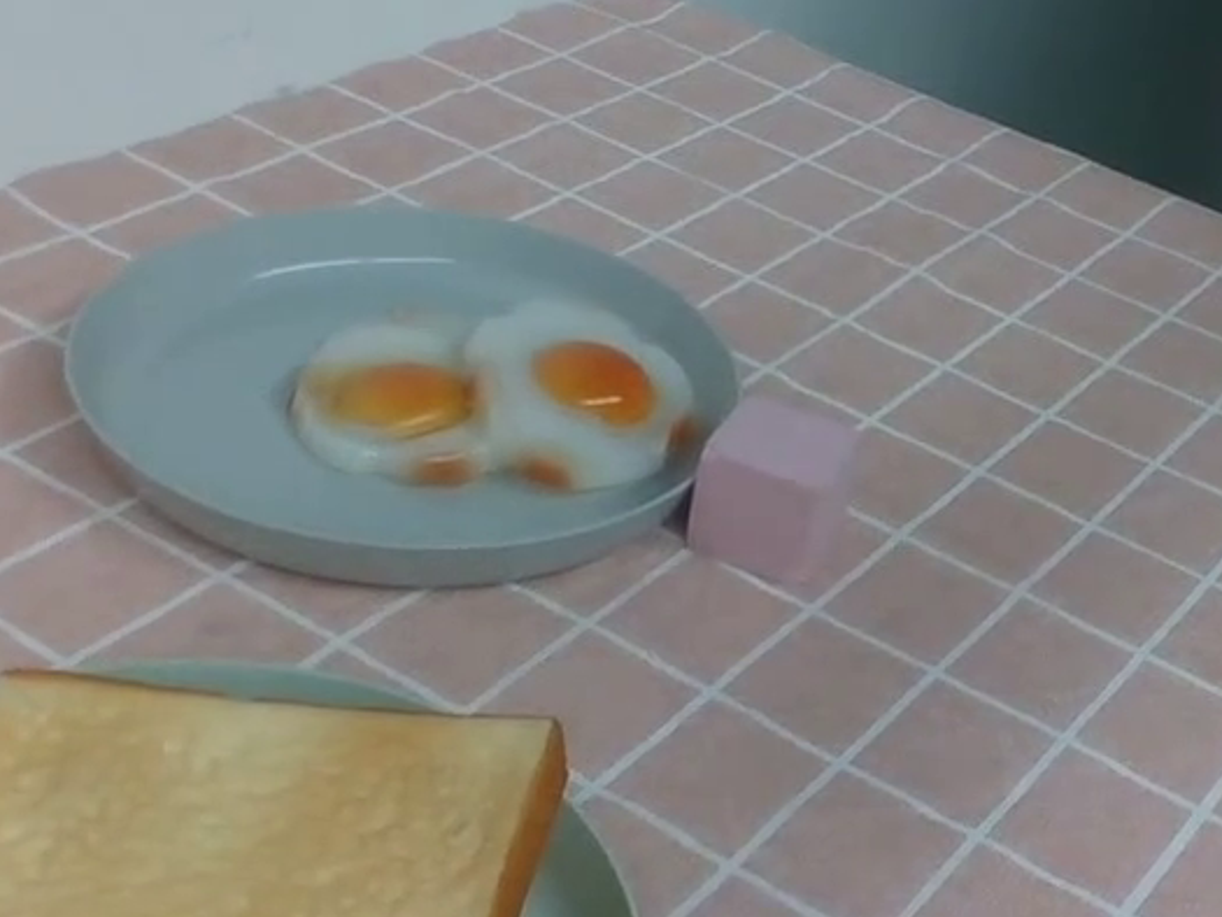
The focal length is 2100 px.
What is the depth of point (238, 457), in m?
0.589
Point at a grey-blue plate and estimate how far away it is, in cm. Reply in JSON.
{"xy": [212, 315], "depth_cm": 65.0}
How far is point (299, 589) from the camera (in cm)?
54.9
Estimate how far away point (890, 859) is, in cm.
51.0
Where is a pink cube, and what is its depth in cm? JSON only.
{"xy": [771, 478], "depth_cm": 57.6}
